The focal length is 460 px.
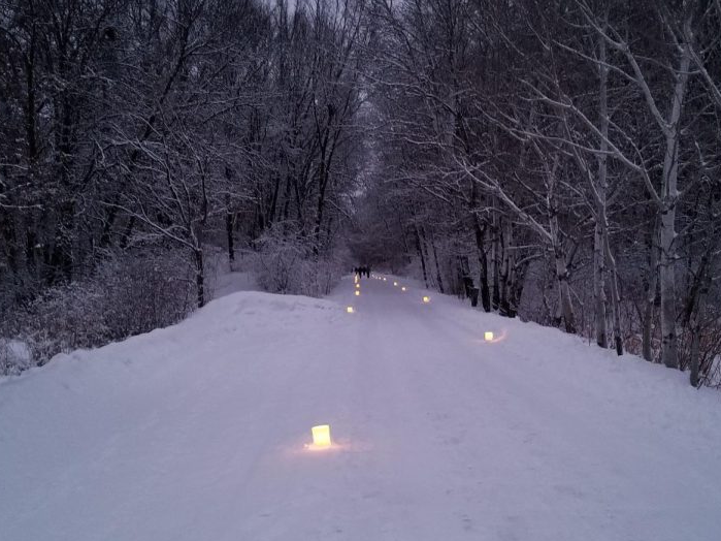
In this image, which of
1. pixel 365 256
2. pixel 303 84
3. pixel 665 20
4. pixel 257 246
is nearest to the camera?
pixel 665 20

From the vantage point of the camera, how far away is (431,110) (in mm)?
16870

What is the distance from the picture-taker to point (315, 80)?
81.6ft

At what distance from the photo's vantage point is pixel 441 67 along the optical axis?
1664 cm

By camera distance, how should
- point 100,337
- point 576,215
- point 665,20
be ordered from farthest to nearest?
point 576,215, point 100,337, point 665,20

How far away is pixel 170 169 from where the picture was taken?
1513 centimetres

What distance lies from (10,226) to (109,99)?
594cm

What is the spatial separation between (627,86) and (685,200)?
5922 millimetres

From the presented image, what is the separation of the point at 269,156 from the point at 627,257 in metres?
17.7

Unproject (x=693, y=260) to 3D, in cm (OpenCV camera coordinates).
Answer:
(1226, -37, 1670)

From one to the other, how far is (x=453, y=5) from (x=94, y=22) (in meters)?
12.6

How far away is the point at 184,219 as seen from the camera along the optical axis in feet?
48.5

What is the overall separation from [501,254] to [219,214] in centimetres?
1130

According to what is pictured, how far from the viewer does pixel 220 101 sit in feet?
59.4

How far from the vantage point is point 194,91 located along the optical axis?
1757cm

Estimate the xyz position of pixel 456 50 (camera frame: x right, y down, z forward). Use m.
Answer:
(3.34, -7.64, 15.83)

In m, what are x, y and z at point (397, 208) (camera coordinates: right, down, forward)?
(2.71, -4.54, 33.30)

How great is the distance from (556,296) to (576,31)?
32.3 feet

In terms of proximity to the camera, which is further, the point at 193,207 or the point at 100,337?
the point at 193,207

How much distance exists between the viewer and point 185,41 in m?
18.1

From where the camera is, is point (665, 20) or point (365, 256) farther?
point (365, 256)

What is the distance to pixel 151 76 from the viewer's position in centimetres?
1729
